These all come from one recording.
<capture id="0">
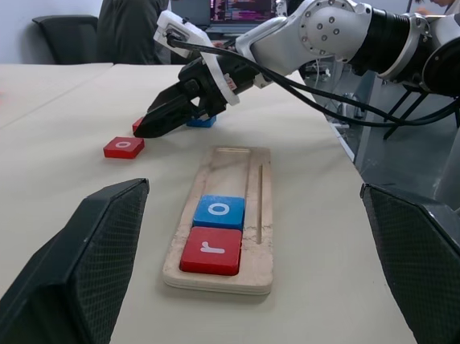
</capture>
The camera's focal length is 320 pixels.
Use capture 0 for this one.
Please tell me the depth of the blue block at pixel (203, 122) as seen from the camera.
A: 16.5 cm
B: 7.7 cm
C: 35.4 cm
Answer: C: 35.4 cm
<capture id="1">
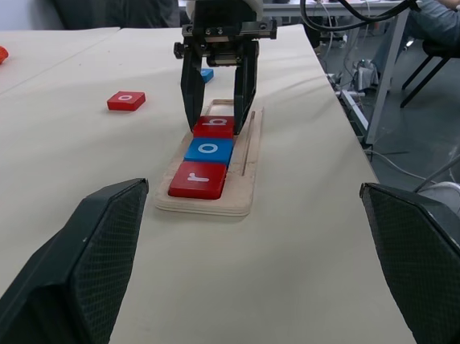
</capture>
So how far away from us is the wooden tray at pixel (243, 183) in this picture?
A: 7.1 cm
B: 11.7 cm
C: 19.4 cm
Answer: C: 19.4 cm
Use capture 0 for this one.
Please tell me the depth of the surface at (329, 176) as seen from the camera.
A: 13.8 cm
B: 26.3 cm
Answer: B: 26.3 cm
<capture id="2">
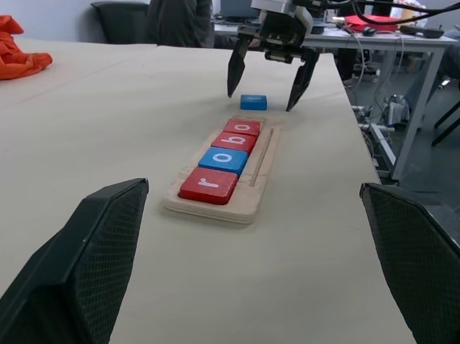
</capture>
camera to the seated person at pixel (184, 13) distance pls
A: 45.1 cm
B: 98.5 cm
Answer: B: 98.5 cm
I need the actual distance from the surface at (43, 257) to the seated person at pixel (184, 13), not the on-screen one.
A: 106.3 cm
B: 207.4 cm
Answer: A: 106.3 cm
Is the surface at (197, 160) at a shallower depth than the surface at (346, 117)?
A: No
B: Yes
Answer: B: Yes
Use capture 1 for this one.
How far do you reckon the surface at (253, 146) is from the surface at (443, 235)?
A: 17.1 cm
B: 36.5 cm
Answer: A: 17.1 cm
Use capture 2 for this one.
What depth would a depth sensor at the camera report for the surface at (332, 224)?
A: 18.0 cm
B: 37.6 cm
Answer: A: 18.0 cm
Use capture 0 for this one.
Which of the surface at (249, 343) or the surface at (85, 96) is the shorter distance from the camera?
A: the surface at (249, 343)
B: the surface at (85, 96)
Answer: A: the surface at (249, 343)
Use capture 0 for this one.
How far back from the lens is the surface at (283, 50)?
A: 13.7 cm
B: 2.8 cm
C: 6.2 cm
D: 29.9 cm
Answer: D: 29.9 cm
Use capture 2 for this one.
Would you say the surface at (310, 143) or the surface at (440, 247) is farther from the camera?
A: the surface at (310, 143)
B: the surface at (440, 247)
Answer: A: the surface at (310, 143)
